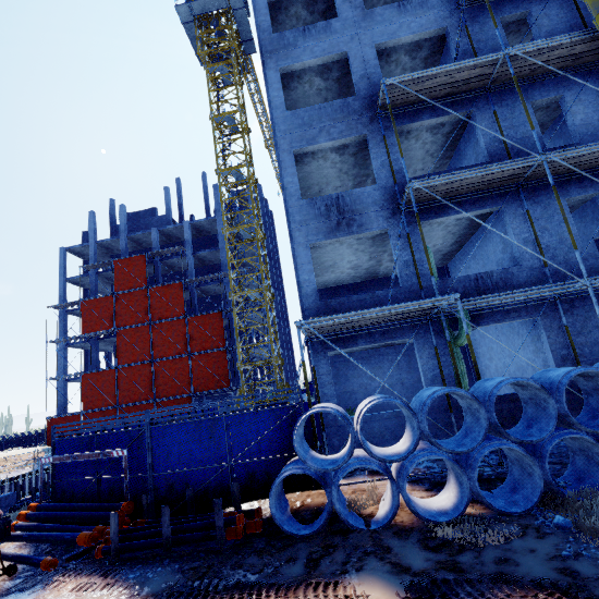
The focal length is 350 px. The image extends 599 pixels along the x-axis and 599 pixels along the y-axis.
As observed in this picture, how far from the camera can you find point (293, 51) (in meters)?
14.9

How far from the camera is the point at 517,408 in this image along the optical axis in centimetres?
1073

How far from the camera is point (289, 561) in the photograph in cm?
577

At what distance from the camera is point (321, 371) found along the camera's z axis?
461 inches

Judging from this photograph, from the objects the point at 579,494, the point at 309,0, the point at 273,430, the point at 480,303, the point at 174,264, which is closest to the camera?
the point at 579,494

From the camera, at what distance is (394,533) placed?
5996mm

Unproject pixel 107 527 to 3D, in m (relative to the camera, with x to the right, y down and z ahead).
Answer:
(-4.19, 4.97, 7.43)

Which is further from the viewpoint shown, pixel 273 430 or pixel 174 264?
pixel 174 264

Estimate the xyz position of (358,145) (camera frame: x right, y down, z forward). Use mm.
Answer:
(2502, -6502, 14943)

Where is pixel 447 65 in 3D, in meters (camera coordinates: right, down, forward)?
(4.91, -7.76, 11.85)

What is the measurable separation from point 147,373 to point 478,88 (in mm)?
34958

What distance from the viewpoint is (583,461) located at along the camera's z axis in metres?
6.79

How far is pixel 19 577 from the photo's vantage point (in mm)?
6494

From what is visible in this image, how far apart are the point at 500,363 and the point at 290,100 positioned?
618 inches

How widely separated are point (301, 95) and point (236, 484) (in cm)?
1681

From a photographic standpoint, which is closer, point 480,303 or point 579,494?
point 579,494

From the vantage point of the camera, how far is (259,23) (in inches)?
611

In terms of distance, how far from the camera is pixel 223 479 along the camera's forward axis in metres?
8.21

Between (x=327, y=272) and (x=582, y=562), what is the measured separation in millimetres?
14539

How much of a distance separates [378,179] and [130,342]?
32.5m

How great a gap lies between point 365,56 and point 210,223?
30.8m

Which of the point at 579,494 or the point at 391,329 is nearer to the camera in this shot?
the point at 579,494

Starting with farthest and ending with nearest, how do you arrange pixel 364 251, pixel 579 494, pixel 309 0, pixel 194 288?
pixel 194 288, pixel 309 0, pixel 364 251, pixel 579 494
